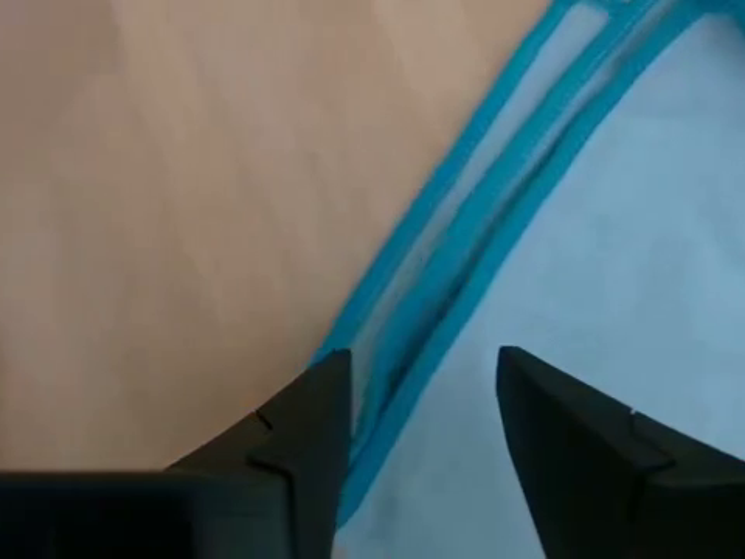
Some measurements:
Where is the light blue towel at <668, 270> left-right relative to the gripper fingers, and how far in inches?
right: 3.0
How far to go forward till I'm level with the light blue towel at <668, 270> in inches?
1.8
